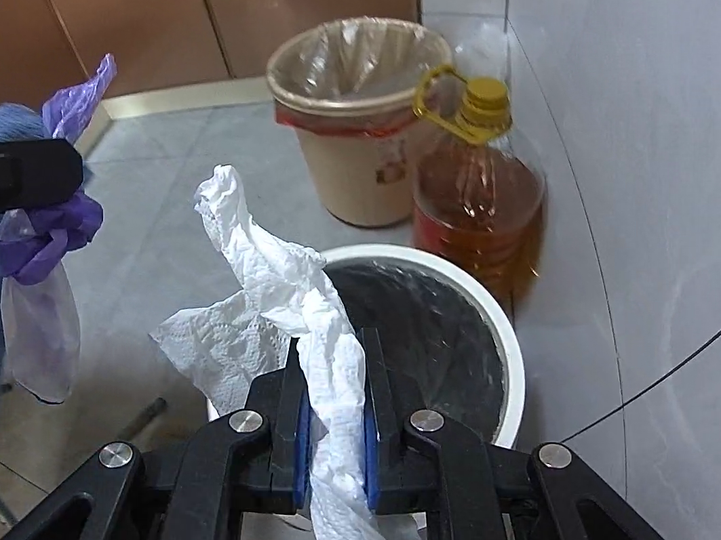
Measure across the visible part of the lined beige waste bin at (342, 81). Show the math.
Actual span ~ 21.3 cm
Edges: (273, 94), (423, 134)
Span in the image = sqrt((423 - 273)**2 + (134 - 94)**2) = 155 px
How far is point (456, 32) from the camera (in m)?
0.61
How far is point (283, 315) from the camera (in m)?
0.10
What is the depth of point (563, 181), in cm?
37.9
